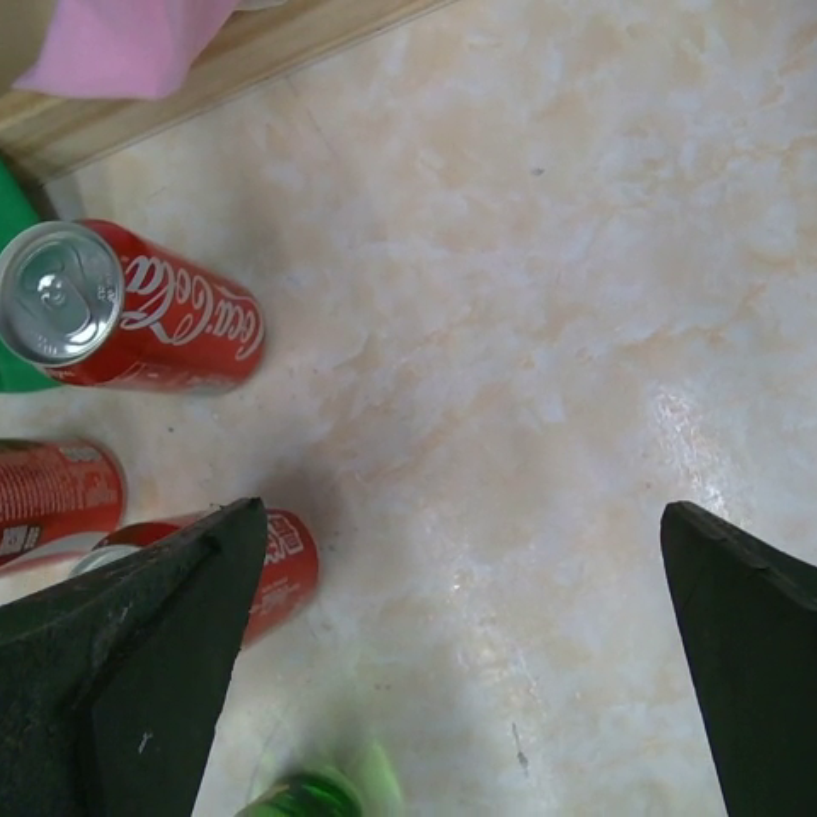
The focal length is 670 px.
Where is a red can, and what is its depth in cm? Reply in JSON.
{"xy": [12, 497], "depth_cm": 28.0}
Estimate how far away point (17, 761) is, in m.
0.07
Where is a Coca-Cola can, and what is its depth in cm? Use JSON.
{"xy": [96, 305], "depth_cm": 24.2}
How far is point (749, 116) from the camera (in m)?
0.33
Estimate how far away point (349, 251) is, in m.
0.35
